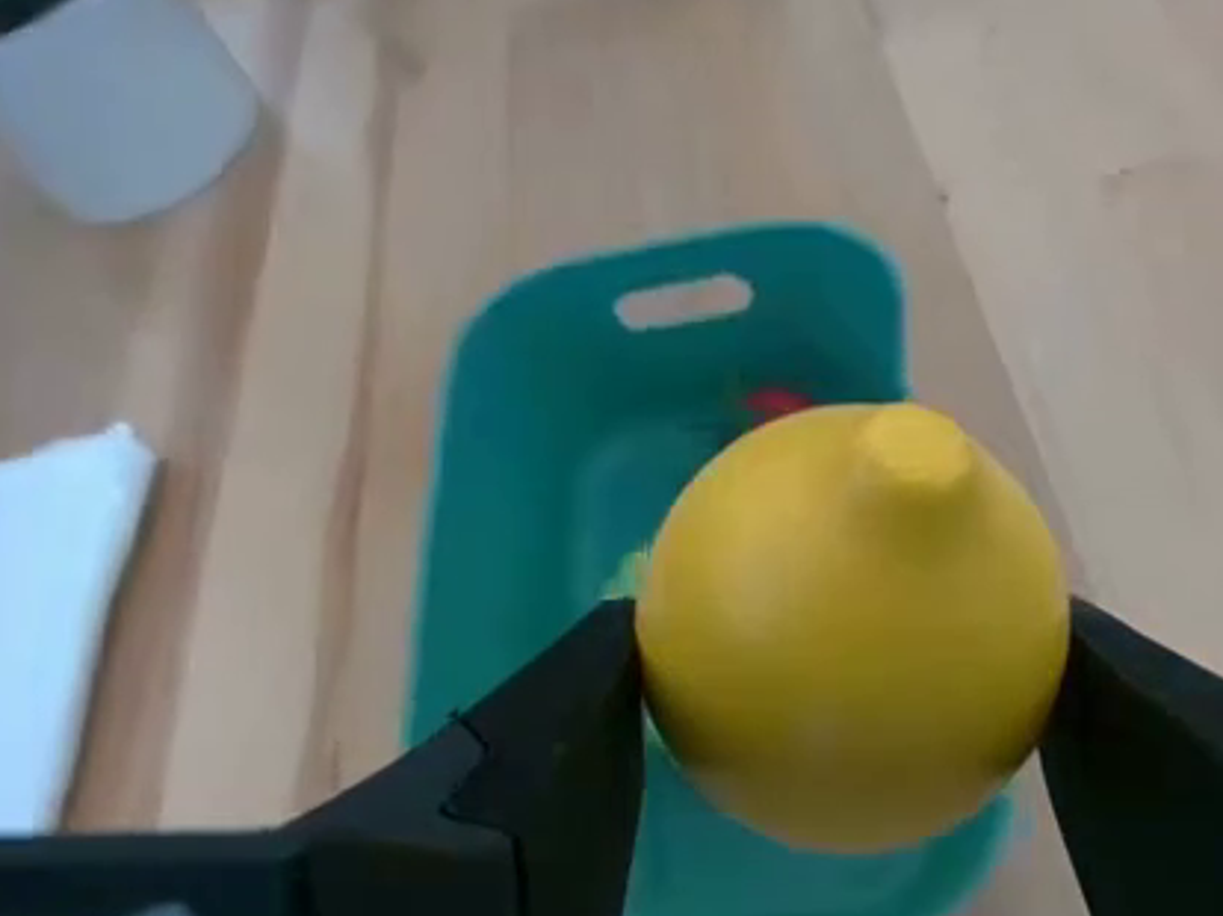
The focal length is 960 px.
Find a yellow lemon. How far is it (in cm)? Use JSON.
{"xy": [852, 624], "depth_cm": 8.1}
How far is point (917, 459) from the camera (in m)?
0.079
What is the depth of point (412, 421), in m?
0.288
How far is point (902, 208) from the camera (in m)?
0.300
